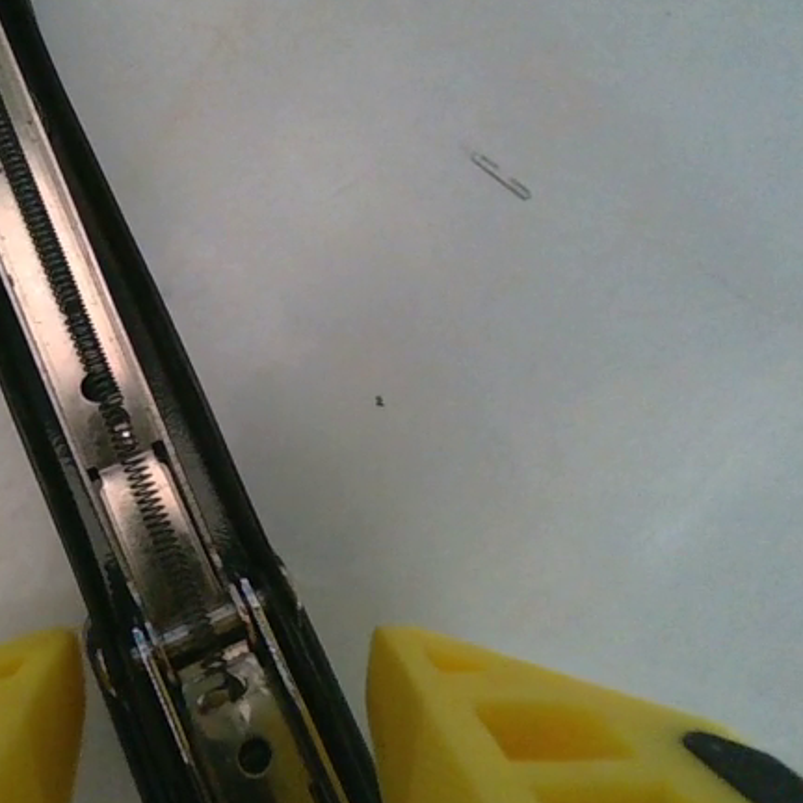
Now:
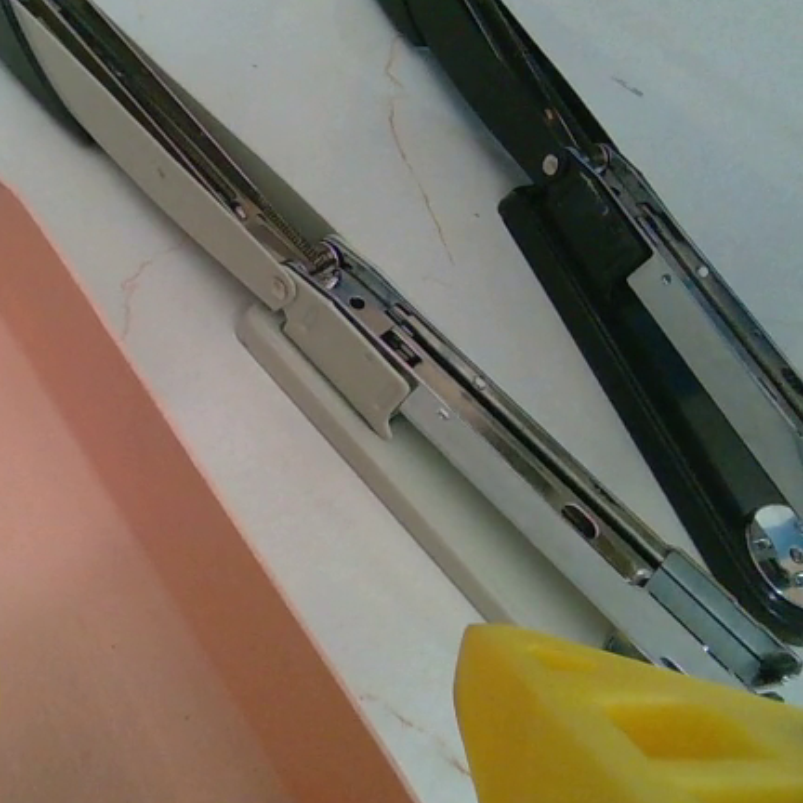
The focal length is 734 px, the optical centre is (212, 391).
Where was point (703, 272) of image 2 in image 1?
out of view
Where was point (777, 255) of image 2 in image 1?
[746, 621]
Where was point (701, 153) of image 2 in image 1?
[636, 342]
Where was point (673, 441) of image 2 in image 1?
out of view
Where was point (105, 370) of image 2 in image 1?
out of view
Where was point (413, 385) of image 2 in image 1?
out of view
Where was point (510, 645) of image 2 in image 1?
on the gripper
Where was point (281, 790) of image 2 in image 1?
out of view
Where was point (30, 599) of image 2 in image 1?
out of view
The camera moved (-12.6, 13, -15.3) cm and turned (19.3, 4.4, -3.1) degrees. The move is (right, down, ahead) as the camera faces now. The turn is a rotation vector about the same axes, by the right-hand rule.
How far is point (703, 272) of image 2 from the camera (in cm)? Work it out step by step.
In image 1: out of view, so can't triangulate
Estimated depth ~ 19.7 cm
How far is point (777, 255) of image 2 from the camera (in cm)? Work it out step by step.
In image 1: (746, 621)
Lens distortion: too large to triangulate
Estimated depth ~ 26.0 cm
